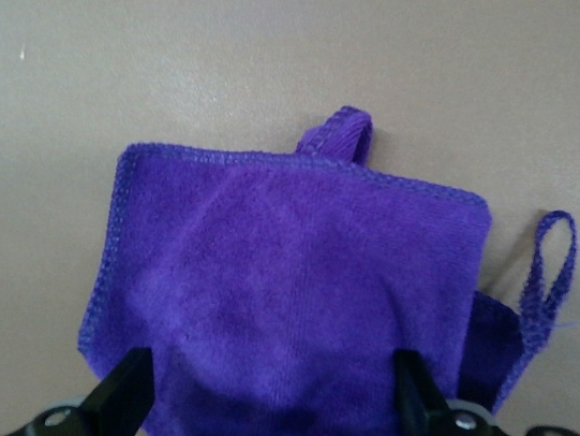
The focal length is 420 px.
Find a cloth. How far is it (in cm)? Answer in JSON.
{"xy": [293, 271], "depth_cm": 12.9}
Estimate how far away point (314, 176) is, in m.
0.13
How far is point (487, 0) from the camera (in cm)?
14.8
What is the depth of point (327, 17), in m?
0.15
